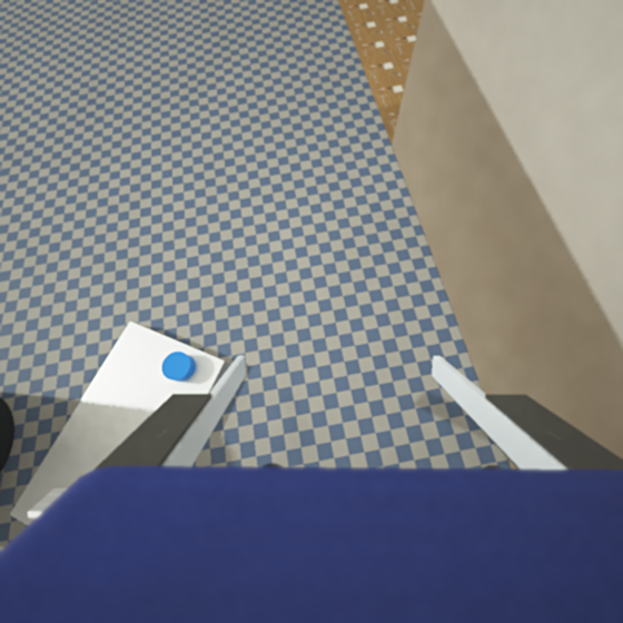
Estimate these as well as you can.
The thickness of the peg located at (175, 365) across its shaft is 0.02 m.
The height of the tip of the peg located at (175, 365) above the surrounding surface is 0.01 m.
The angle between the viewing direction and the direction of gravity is 20°.
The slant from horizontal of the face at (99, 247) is 0°.
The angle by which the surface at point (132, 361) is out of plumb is 90°.
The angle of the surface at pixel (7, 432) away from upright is 3°.
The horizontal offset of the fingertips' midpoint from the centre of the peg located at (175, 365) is 0.10 m.
